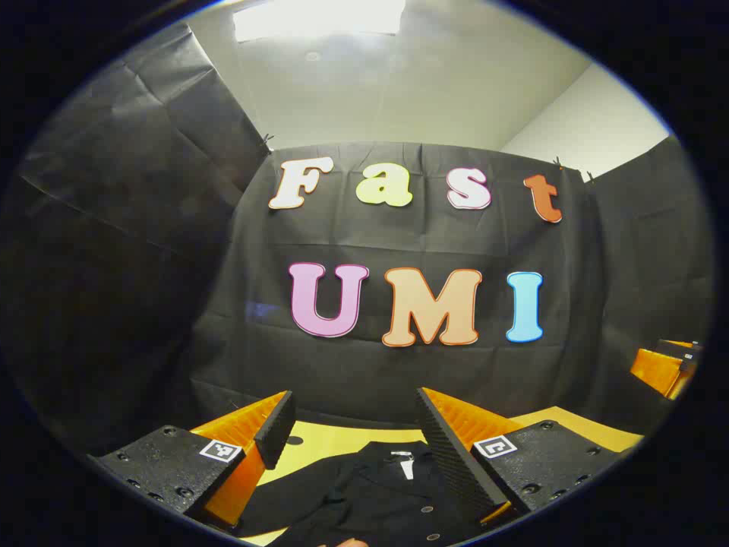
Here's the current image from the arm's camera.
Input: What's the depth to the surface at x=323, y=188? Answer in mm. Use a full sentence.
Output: Relative to the camera, the surface at x=323, y=188 sits at a depth of 834 mm.
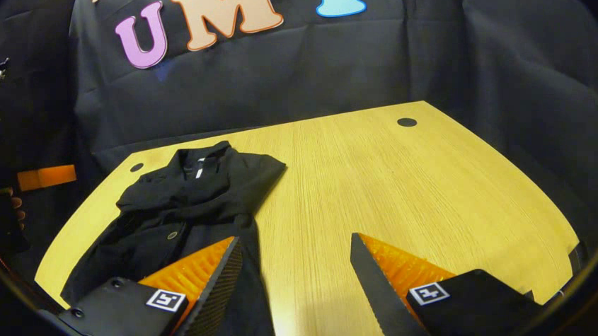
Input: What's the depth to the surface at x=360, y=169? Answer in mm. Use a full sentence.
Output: Relative to the camera, the surface at x=360, y=169 sits at a depth of 413 mm.
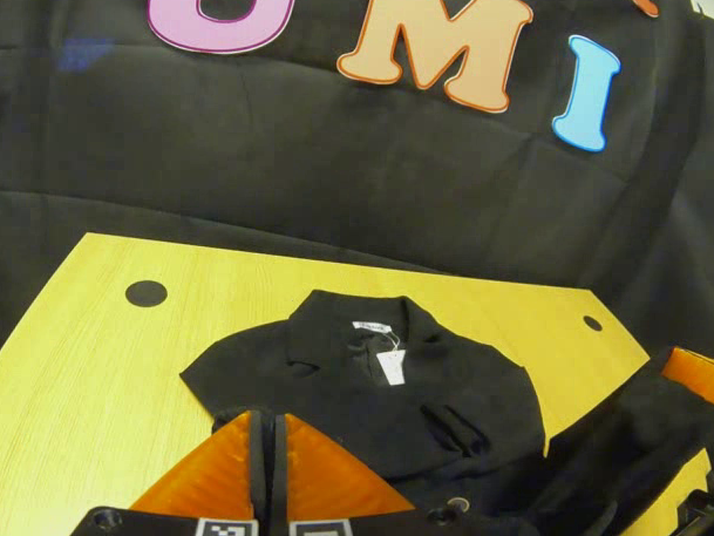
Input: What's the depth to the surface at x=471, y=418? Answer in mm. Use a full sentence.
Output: Relative to the camera, the surface at x=471, y=418 sits at a depth of 310 mm.
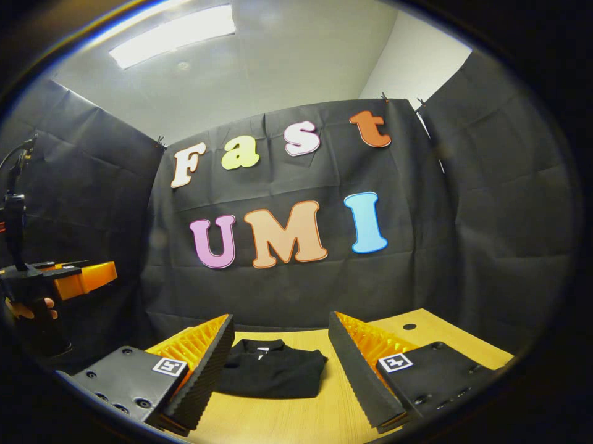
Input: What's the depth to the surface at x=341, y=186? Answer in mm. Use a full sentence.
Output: Relative to the camera, the surface at x=341, y=186 sits at a depth of 926 mm.
